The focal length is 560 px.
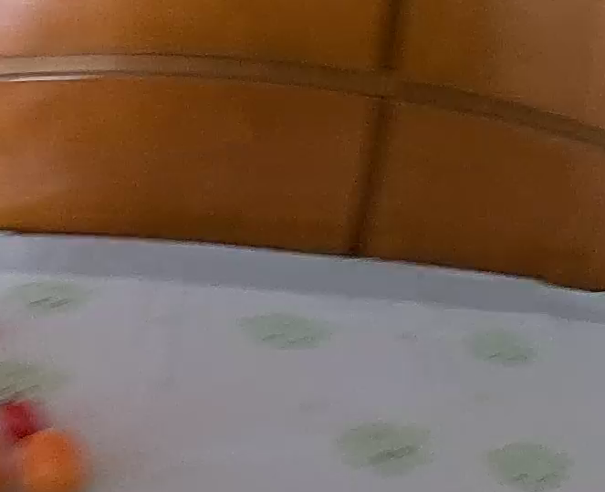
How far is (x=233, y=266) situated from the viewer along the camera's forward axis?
47.2 cm

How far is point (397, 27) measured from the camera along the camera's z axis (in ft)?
1.45

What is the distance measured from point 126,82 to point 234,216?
15.4 centimetres

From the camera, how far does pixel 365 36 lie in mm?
444

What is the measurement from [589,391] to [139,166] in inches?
17.02

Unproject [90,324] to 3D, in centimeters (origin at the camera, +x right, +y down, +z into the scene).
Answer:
(-14.9, 5.4, 37.2)

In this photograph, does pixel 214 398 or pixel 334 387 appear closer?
pixel 214 398

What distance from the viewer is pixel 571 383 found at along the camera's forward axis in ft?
1.39

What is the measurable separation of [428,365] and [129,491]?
0.780ft

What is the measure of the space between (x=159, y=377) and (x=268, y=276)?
0.15 m

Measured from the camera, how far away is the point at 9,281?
39.9cm

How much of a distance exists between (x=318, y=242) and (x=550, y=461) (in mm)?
285

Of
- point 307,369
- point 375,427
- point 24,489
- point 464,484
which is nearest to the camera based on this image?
point 24,489

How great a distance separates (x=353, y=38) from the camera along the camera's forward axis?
1.456 feet

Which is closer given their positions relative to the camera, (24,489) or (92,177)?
(24,489)

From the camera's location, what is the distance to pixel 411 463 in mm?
319

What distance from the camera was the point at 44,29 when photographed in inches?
15.92

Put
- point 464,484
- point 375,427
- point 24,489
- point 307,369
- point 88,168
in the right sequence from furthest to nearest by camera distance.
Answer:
point 88,168 → point 307,369 → point 375,427 → point 464,484 → point 24,489

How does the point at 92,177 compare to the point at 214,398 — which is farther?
the point at 92,177

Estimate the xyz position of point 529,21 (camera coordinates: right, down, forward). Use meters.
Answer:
(0.211, -0.202, 0.445)

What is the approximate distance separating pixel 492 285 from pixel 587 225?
5.38 inches

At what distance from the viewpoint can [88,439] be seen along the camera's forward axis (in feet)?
0.93

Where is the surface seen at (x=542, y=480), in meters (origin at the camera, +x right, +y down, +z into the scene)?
(0.168, 0.143, 0.326)
